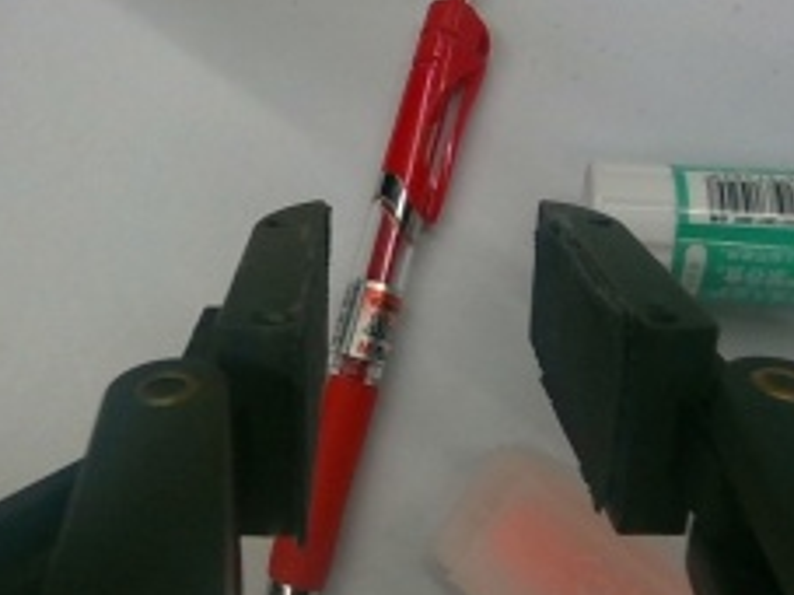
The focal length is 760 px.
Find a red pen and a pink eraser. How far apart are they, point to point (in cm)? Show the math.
Red pen: at (445, 71), depth ≈ 16.4 cm
Pink eraser: at (571, 579), depth ≈ 12.6 cm
Gap across the image ≈ 9.3 cm
Depth gap = 16.4 − 12.6 = 3.8 cm
Total distance = √(gap across the image² + depth gap²) = √(9.3² + 3.8²) = 10.0 cm
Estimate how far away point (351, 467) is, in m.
0.146
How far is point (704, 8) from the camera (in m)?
0.167
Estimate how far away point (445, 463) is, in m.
0.146
